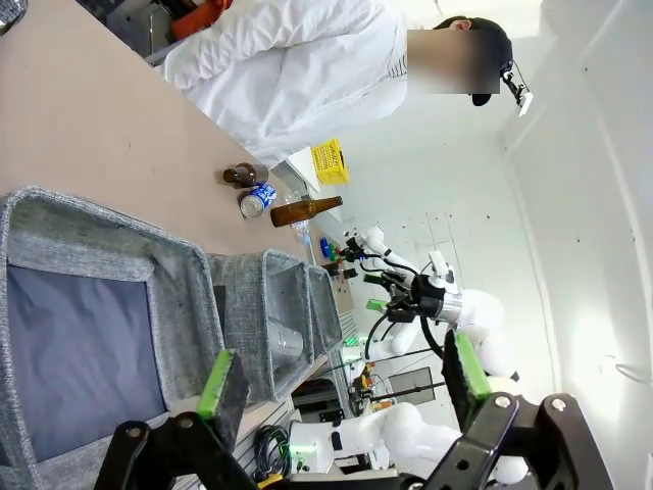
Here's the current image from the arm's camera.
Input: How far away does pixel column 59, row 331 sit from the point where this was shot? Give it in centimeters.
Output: 26 cm
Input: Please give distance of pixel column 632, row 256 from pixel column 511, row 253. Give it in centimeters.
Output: 187 cm
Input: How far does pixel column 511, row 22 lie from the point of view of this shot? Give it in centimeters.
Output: 186 cm
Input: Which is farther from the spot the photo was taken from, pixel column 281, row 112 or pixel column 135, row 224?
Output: pixel column 281, row 112
